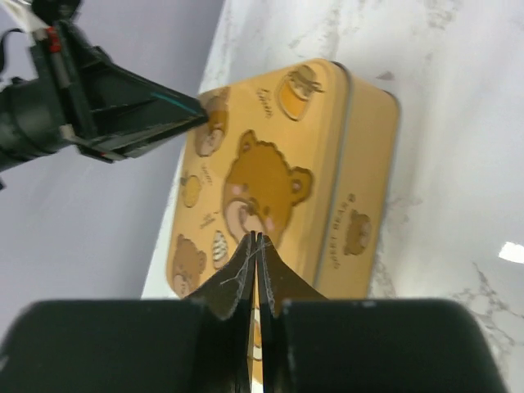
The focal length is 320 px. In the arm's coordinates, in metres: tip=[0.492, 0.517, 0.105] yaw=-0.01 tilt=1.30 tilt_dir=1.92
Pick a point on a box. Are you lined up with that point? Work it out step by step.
Box: at (288, 160)
Going straight down, the gripper lands at: (297, 245)
Error right in the image ≈ -0.001 m
Error up in the image ≈ 0.047 m
Image right, in the arm's axes = (cos(yaw), sin(yaw)) = (cos(-0.01), sin(-0.01)) = (1.000, -0.010)
Image up, in the arm's axes = (-sin(yaw), cos(yaw)) = (0.010, 1.000)
Move = error right × image right + error up × image up = -0.001 × (1.000, -0.010) + 0.047 × (0.010, 1.000) = (-0.001, 0.047) m
New position = tip + move = (0.492, 0.517) + (-0.001, 0.047) = (0.491, 0.564) m
Length of the move = √((-0.001)² + 0.047²) = 0.047 m
Lined up (within 0.02 m)? 0.047 ≥ 0.02, so no
